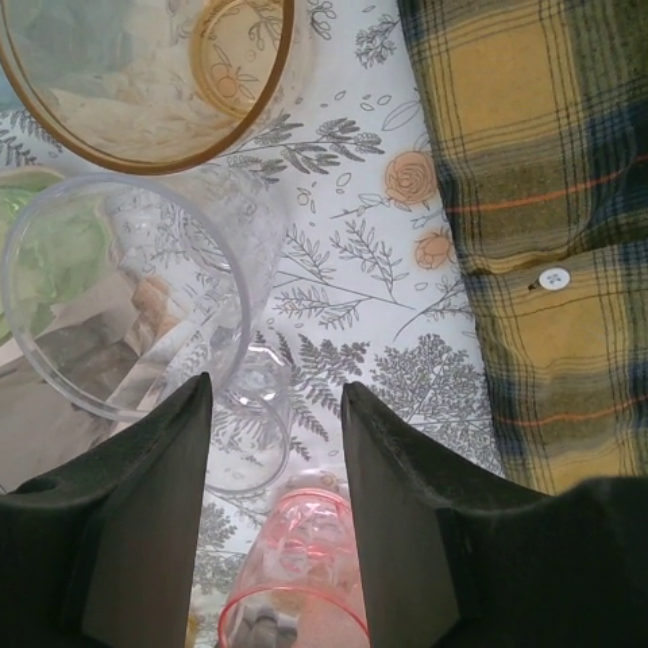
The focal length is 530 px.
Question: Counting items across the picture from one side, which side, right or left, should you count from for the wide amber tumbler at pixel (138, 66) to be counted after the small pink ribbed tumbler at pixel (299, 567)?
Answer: Right.

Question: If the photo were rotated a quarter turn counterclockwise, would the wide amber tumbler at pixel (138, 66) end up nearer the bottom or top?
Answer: Bottom.

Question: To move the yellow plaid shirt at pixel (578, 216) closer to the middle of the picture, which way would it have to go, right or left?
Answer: Left.

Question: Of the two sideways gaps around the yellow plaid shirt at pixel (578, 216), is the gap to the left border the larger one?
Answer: Yes.

